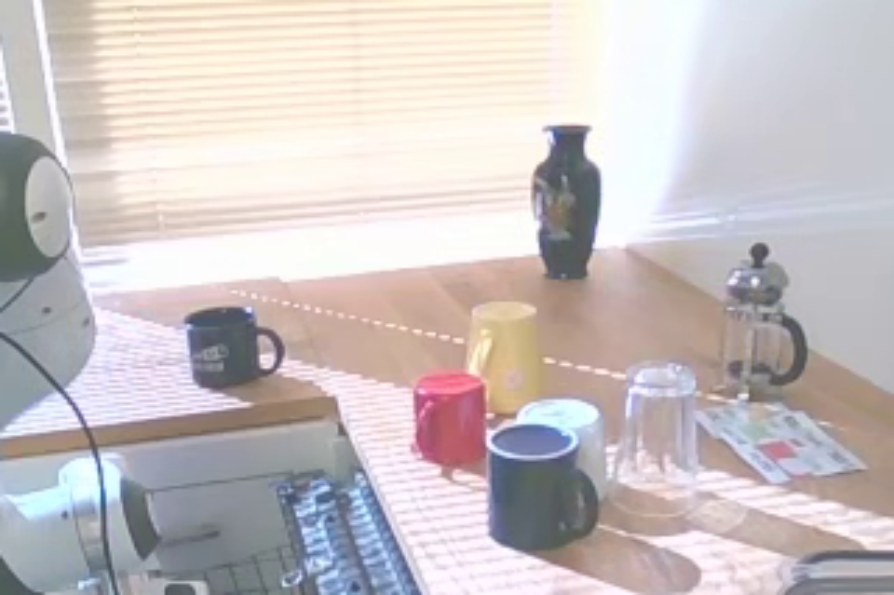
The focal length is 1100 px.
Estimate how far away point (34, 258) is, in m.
0.743
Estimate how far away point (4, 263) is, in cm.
73.9
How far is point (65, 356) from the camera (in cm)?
90.8
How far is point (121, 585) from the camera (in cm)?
111.5
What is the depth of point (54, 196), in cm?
74.1
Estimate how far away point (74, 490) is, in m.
1.049
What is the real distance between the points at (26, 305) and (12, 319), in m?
0.017
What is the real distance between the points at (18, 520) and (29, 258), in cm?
36.2
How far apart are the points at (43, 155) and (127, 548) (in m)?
0.424
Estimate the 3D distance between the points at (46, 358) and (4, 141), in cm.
21.6
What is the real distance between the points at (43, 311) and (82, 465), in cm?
28.4
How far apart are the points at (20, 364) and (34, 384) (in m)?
0.023
